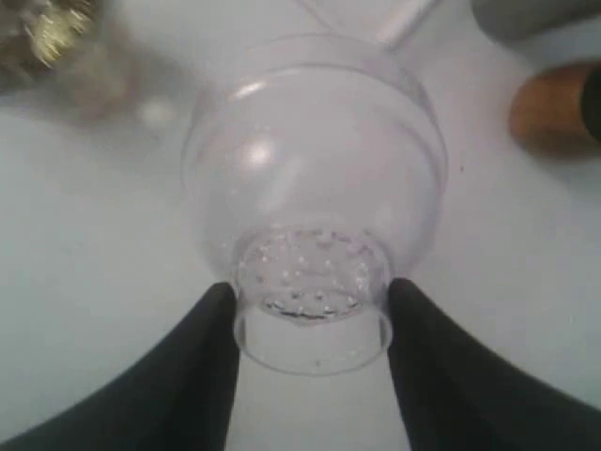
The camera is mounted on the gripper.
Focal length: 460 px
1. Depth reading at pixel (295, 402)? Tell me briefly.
Somewhere near 3 inches.
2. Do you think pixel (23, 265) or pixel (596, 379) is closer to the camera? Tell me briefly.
Pixel (23, 265), I think.
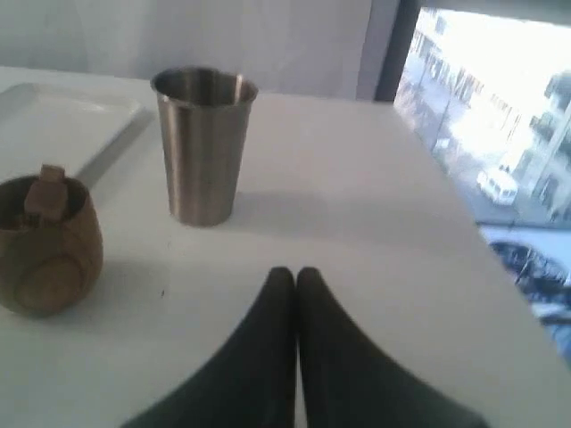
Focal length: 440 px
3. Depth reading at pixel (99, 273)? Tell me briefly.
Somewhere near 13 inches.
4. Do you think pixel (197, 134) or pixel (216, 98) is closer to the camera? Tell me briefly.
Pixel (197, 134), I think.
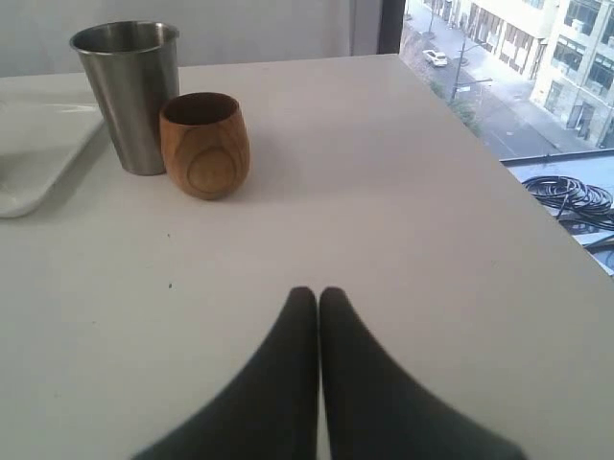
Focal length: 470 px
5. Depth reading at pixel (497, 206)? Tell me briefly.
Somewhere near 17 inches.
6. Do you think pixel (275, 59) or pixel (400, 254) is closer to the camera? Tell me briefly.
Pixel (400, 254), I think.
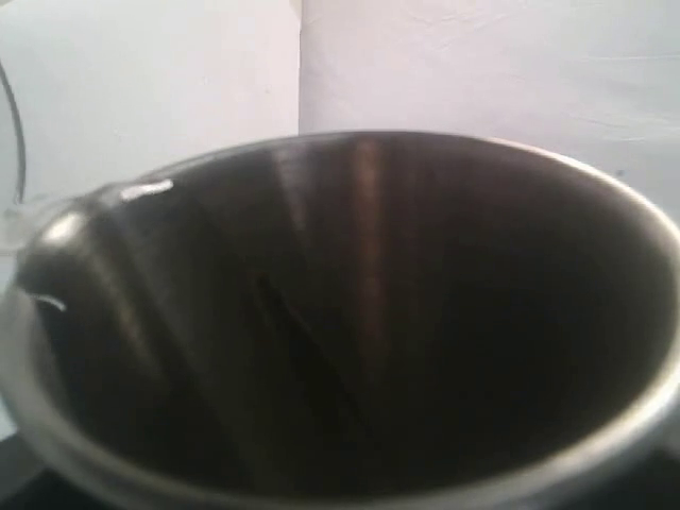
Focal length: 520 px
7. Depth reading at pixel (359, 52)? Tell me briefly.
Somewhere near 31 inches.
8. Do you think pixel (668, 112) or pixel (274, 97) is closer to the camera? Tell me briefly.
Pixel (668, 112), I think.
